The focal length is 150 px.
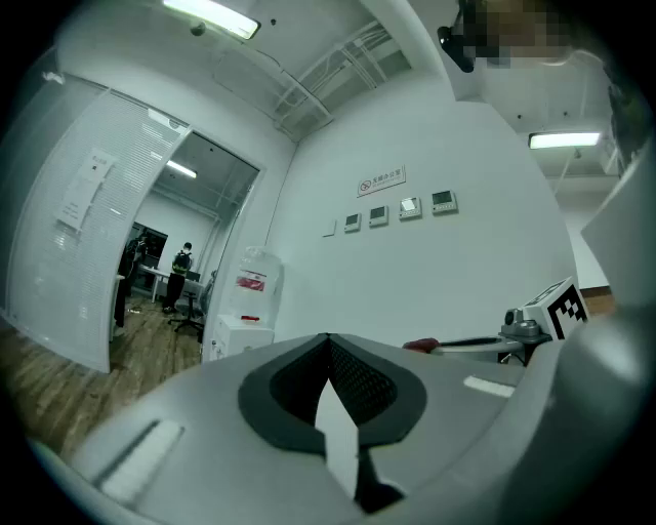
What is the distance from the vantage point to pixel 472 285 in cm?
35.3

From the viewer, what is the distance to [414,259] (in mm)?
497

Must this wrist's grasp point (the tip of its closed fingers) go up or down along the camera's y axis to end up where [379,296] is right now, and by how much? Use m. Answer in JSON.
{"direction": "down", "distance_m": 0.080}

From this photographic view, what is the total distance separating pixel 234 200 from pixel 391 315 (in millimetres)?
4398

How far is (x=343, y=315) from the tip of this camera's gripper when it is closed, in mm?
541

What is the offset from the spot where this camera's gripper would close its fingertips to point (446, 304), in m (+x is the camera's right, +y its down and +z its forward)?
(0.342, 0.077, 0.280)

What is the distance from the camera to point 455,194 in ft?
1.46

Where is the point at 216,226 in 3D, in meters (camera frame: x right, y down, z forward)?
(-3.376, -1.036, 4.024)

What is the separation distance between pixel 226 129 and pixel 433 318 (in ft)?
7.66

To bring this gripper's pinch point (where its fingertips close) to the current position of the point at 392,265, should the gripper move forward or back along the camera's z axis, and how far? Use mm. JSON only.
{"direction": "forward", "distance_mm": 439}

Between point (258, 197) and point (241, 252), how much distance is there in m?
0.63

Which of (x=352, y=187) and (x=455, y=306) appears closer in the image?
(x=455, y=306)

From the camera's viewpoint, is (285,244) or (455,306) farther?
(285,244)

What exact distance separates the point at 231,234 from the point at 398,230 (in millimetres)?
1417

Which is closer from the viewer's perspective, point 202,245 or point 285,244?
point 285,244

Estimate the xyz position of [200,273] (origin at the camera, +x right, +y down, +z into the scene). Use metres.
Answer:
(-3.618, 0.362, 3.630)

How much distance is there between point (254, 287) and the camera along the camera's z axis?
2.744ft

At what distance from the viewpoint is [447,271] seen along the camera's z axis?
0.41 meters

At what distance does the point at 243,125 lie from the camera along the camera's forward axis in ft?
4.48

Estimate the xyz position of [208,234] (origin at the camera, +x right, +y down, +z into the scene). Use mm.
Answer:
(-3547, -772, 3873)

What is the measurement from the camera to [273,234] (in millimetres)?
1339

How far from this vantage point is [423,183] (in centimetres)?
54.2

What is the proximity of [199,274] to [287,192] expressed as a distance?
4022mm

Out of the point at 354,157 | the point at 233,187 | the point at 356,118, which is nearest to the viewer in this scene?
the point at 354,157

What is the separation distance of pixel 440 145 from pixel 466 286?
63.7cm

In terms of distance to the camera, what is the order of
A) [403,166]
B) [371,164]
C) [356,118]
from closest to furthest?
1. [403,166]
2. [371,164]
3. [356,118]

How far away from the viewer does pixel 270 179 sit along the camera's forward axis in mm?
1609
